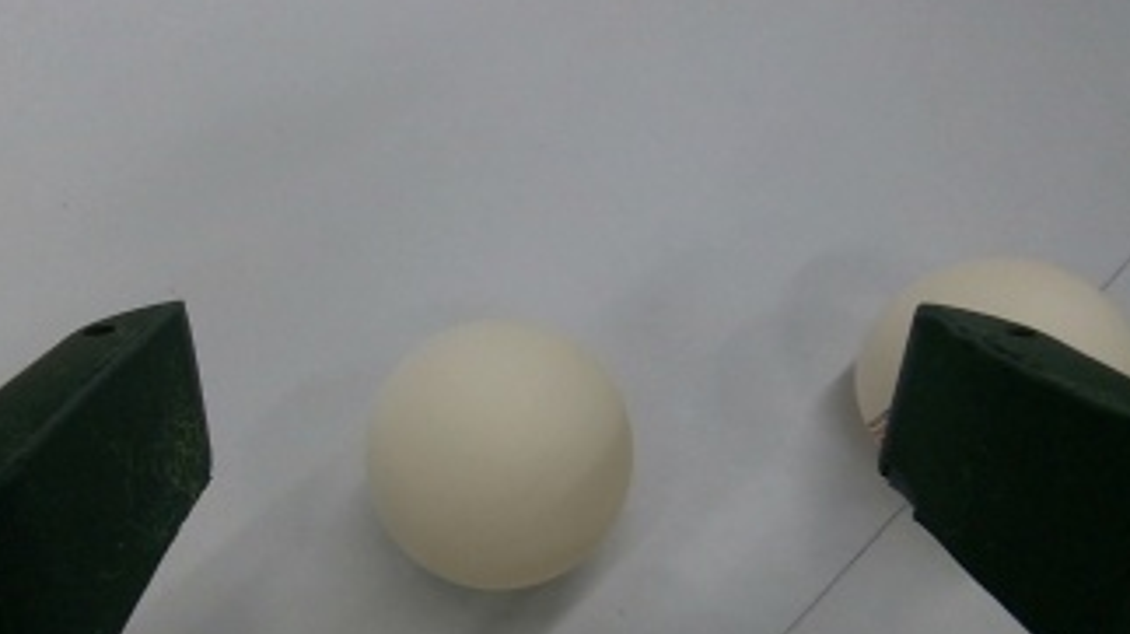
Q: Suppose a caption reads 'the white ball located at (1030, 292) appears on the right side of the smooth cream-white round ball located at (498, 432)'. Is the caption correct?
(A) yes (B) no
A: A
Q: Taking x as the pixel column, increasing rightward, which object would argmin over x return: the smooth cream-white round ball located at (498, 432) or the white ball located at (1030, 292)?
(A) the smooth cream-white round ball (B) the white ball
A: A
